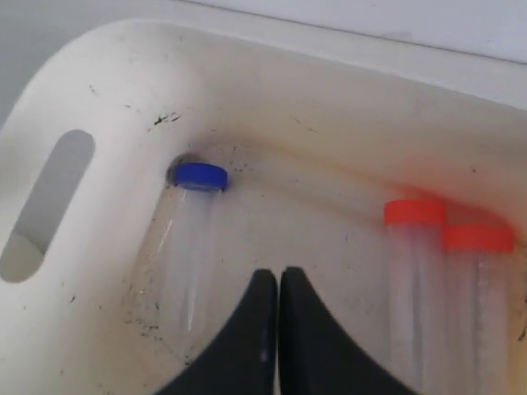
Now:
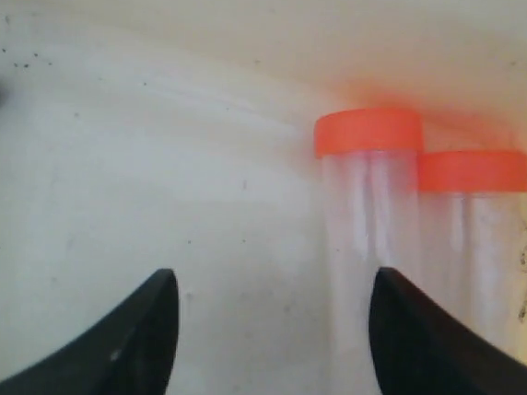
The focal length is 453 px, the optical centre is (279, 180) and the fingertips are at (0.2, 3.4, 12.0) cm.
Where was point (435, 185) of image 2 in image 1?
[453, 244]
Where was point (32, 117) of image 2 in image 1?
[241, 196]
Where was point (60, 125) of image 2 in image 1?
[254, 201]
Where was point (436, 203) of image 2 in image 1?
[455, 253]
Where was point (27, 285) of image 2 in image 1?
[234, 280]
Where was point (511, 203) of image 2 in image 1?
[503, 260]
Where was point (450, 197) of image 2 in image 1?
[462, 252]
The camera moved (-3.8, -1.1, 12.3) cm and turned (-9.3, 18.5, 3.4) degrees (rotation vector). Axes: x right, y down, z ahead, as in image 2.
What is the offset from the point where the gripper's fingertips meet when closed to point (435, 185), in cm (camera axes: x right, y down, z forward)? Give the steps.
Match in image 1: (453, 244)
Lens distortion: small
With the camera's turn undone = (453, 244) rotated by (9.3, -18.5, -3.4) degrees = (299, 162)
Shift in x = 299 - 435 = -136 px
Pixels from centre = 299 - 279 = 20 px
Depth = (focal length * move right - pixels from centre * move ahead) / shift = (453 * (-3.8) - 20 * 12.3) / (-136) = (-1721.4 - 246) / (-136) = -1967.4 / (-136) = 14.5 cm
Right of the camera = (x - centre x) * depth / focal length = (435 - 279) * 14.5 / 453 = 5.0 cm
Down from the camera = (y - centre y) * depth / focal length = (185 - 180) * 14.5 / 453 = 0.2 cm
Offset = (right, down, depth) - fingertips = (5.0, 0.2, 14.5) - (0.2, 3.4, 12.0) = (4.8, -3.2, 2.5) cm
Would closing now pinch that exact spot? no
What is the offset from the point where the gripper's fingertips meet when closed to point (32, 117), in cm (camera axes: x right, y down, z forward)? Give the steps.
Match in image 1: (241, 196)
Lens distortion: too large to triangulate
Estimated depth ≈ 15.4 cm
Right of the camera = (x - centre x) * depth / focal length = (32 - 279) * 15.4 / 453 = -8.4 cm
Down from the camera = (y - centre y) * depth / focal length = (117 - 180) * 15.4 / 453 = -2.1 cm
Offset = (right, down, depth) - fingertips = (-8.4, -2.1, 15.4) - (0.2, 3.4, 12.0) = (-8.6, -5.5, 3.4) cm
Would closing now pinch that exact spot? no
